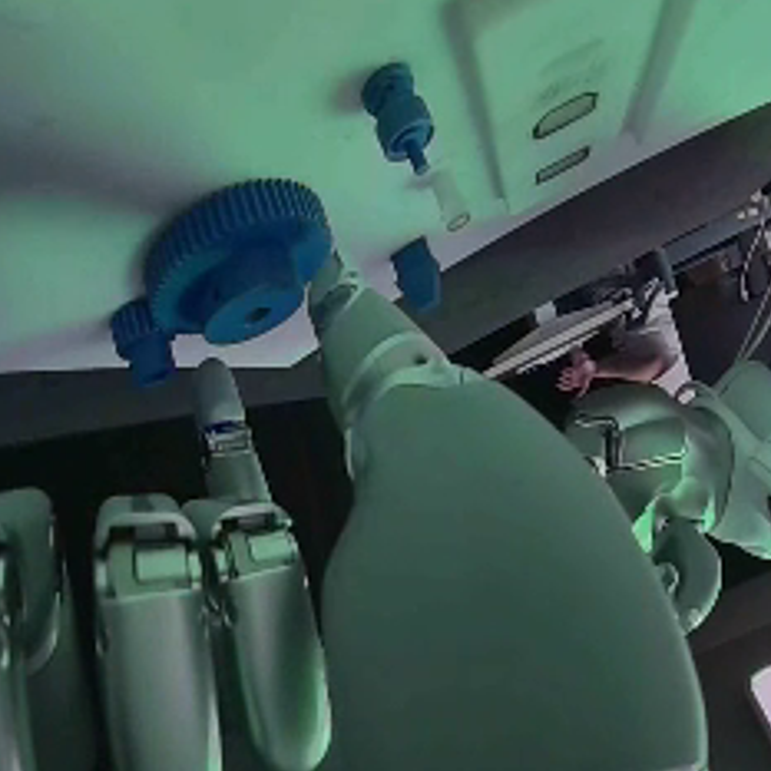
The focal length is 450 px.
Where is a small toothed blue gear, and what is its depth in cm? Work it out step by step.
Location: (243, 256)
Edge pixels: (151, 307), (326, 219)
Apparent size = sqrt((326 - 151)**2 + (307 - 219)**2) = 196 px
True size ~ 5.6 cm
Depth = focal length * true size / apparent size = 450 * 5.6 / 196 = 12.9 cm
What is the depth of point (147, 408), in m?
0.278
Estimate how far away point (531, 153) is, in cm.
13.7
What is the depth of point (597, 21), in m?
0.081
